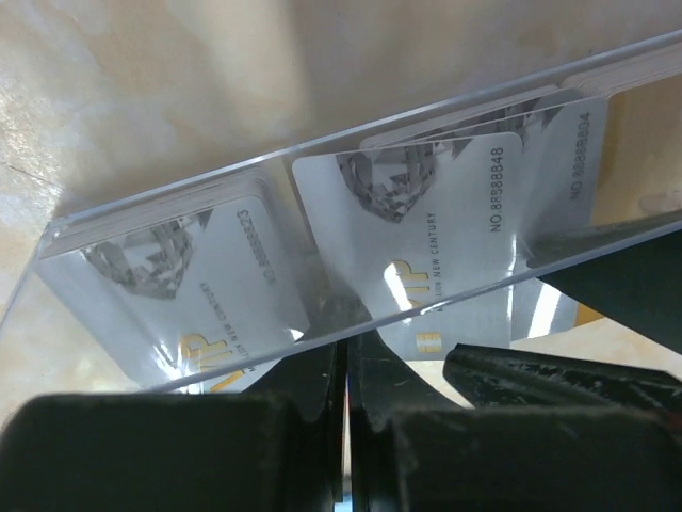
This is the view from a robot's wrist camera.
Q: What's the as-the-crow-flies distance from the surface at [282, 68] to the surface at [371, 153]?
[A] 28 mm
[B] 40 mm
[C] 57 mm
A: A
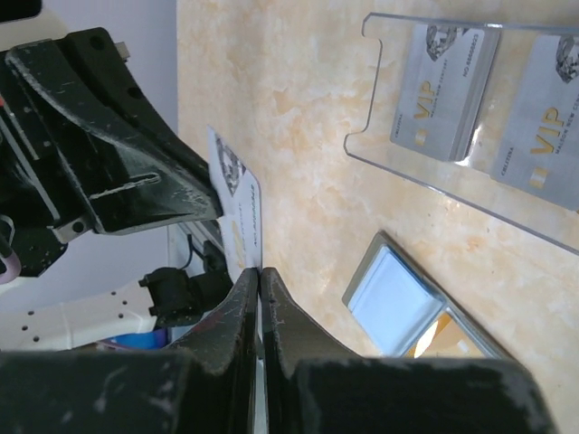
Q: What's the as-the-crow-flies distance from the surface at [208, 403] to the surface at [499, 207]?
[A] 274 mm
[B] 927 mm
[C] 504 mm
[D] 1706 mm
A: A
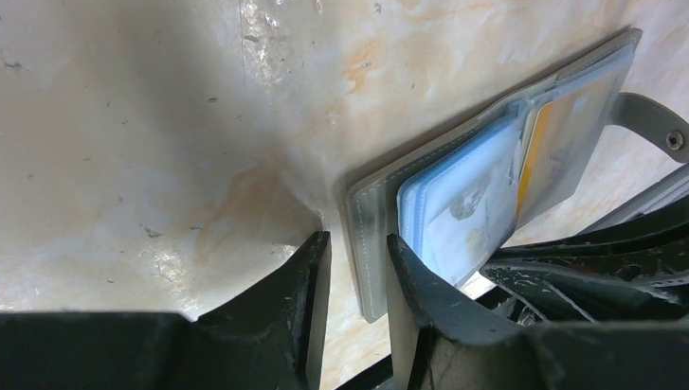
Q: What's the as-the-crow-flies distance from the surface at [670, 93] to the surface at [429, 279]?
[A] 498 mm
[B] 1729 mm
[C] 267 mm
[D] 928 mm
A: C
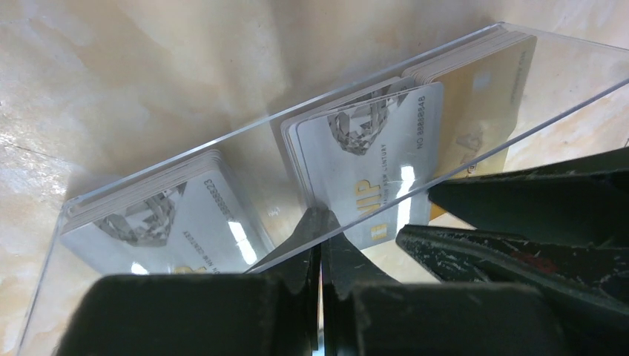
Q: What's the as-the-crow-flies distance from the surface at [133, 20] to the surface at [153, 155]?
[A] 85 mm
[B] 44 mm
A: B
